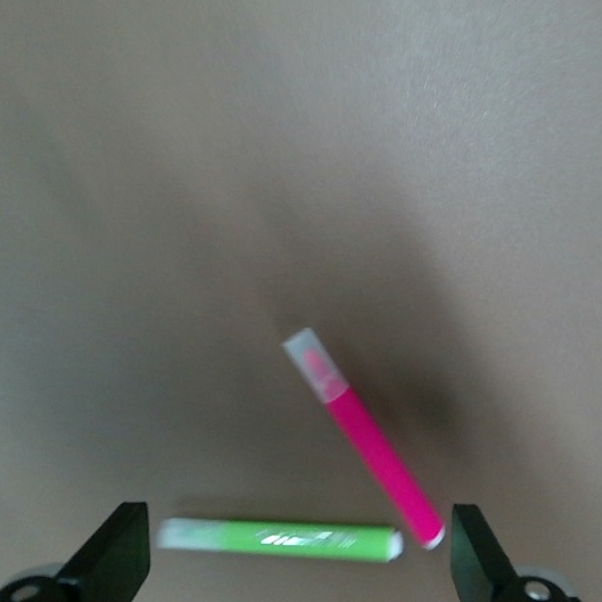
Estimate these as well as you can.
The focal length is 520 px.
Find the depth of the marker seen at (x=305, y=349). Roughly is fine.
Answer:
About 10 in.
